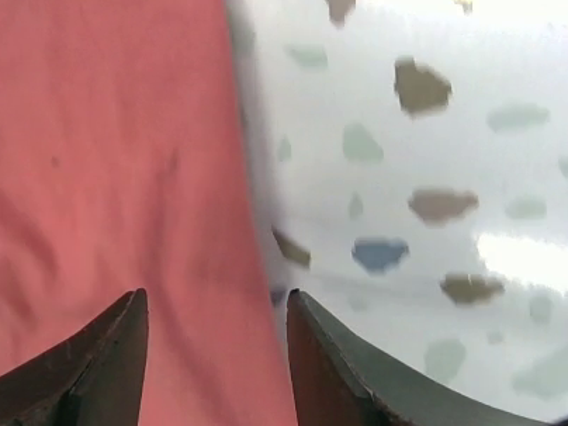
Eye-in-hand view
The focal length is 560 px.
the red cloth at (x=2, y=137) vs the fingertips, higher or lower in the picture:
higher
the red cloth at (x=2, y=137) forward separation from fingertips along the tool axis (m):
0.096
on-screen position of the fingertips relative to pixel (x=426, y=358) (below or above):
above
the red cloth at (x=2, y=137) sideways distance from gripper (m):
0.090 left
